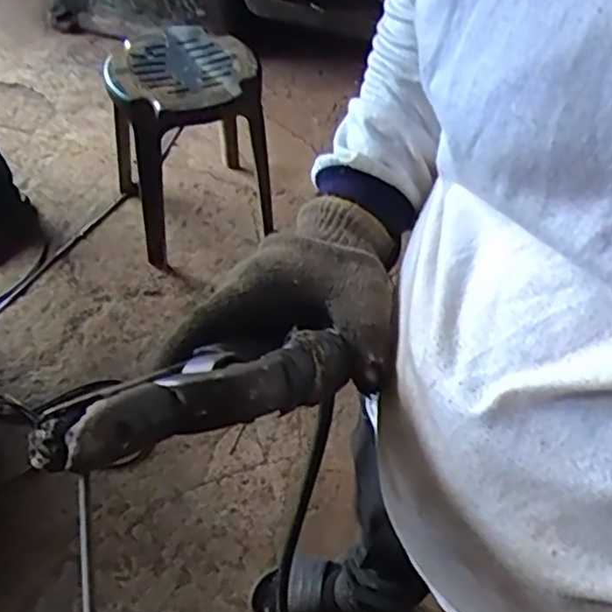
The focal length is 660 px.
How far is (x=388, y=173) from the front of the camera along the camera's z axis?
15.95 inches

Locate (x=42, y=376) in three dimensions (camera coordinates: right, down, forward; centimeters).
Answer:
(-54.4, 14.6, 136.5)

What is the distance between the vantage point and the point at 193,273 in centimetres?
159.6

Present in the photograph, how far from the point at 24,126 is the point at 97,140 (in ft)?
0.71

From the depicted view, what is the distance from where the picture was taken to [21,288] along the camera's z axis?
151.6cm

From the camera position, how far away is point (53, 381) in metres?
1.36

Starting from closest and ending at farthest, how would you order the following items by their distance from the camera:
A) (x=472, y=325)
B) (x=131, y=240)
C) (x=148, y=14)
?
(x=472, y=325) < (x=131, y=240) < (x=148, y=14)

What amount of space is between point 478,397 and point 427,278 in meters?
0.08

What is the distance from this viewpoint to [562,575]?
0.26 metres

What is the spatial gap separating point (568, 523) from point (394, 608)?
33.11 inches

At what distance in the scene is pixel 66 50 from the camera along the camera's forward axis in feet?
7.55

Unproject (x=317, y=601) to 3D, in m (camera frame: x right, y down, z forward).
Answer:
(0.019, 0.491, 1.095)

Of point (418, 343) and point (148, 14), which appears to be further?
point (148, 14)

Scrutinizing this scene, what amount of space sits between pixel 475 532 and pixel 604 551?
0.06 m

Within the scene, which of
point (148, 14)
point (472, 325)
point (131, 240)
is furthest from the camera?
point (148, 14)

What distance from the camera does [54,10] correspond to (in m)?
2.45

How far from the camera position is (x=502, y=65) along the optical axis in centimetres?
22.9

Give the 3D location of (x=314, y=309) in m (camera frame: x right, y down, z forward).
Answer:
(0.005, 0.002, 0.364)

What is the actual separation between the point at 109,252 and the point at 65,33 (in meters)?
1.22

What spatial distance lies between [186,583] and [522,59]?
3.719 feet

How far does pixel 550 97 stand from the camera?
21.6cm

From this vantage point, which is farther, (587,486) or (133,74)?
(133,74)

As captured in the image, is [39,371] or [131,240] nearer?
[39,371]
